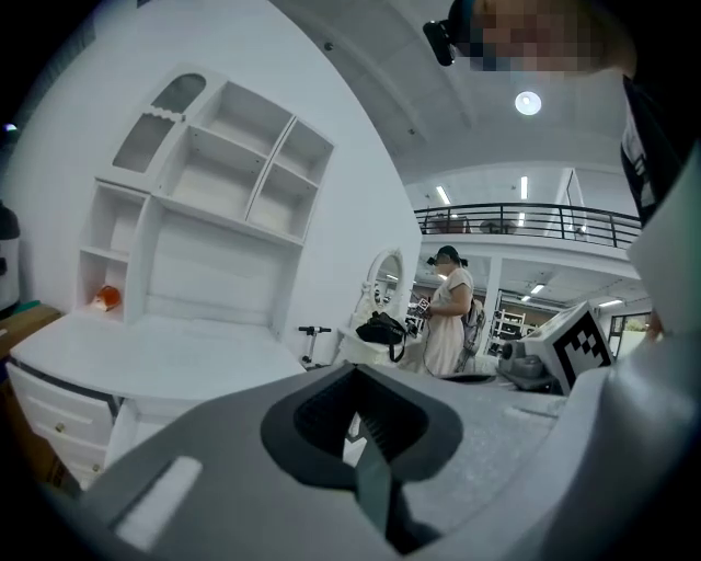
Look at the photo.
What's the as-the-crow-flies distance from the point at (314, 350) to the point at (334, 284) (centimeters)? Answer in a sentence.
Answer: It's about 51.1 centimetres.
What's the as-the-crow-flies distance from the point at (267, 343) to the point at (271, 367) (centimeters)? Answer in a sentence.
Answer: It's about 20.5 centimetres.
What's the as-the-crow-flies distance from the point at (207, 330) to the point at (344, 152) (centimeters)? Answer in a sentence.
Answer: It's about 145.5 centimetres.
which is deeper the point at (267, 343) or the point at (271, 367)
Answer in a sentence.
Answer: The farther one is the point at (267, 343).
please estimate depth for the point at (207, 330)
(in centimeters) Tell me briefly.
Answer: Depth: 59.0 centimetres.
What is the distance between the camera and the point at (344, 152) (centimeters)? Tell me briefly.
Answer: 109.9 centimetres or so.
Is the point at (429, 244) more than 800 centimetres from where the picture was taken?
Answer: No.
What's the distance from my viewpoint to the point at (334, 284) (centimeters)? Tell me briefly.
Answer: Close to 121.7 centimetres.
